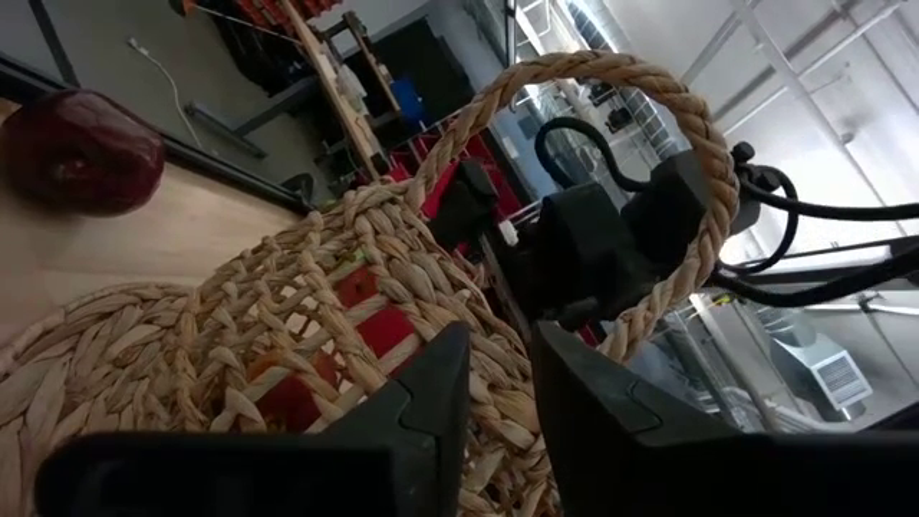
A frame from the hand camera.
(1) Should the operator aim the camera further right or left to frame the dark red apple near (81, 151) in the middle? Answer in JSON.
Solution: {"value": "left"}
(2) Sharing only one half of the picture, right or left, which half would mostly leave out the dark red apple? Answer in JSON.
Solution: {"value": "right"}
